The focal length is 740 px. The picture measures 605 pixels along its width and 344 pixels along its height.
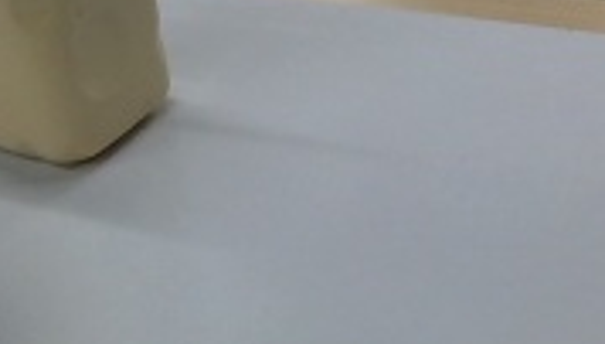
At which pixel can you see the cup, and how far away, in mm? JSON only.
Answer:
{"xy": [39, 8], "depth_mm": 281}

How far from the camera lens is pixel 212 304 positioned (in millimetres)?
250

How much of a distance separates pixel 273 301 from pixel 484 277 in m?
0.072

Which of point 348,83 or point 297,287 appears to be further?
point 348,83

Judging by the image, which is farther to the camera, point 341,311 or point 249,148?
point 249,148

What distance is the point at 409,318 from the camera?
0.239m

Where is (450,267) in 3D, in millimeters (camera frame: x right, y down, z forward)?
(51, 33, 258)

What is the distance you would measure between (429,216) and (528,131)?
75 mm

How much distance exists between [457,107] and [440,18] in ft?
0.335

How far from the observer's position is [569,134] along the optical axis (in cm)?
32.2

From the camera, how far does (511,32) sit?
1.333ft

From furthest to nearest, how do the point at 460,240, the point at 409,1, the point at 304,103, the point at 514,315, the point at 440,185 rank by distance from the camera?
the point at 409,1 > the point at 304,103 > the point at 440,185 > the point at 460,240 > the point at 514,315

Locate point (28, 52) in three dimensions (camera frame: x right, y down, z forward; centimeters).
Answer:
(-10.8, -4.7, 29.0)

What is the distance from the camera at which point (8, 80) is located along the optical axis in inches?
11.89

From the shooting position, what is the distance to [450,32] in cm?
41.2

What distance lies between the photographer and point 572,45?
0.389m

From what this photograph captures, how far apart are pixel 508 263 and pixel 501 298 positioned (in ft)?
0.057

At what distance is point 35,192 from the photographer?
1.034 feet
